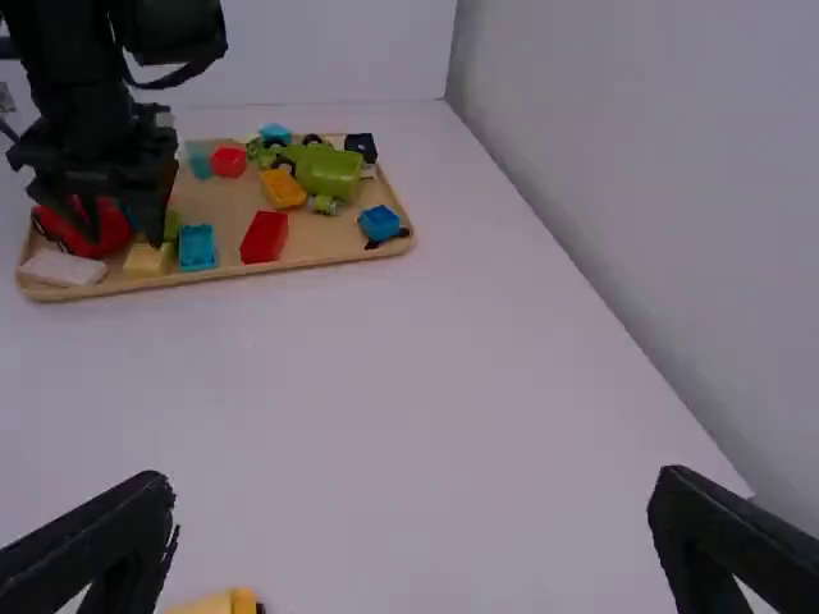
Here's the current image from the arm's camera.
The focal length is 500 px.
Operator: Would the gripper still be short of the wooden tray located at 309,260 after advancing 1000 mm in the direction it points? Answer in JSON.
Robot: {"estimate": false}
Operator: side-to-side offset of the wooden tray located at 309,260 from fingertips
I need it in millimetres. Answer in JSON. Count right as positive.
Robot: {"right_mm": -105}
